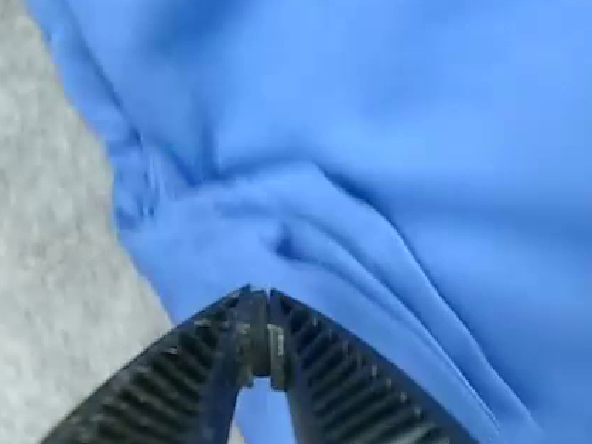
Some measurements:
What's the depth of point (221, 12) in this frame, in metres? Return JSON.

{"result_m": 0.135}

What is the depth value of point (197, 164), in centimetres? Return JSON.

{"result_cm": 15.1}

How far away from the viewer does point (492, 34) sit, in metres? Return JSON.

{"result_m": 0.133}

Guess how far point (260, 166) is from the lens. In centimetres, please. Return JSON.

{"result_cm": 15.0}

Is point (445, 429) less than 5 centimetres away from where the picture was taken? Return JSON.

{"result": false}

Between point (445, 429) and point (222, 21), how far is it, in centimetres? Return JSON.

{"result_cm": 9.3}

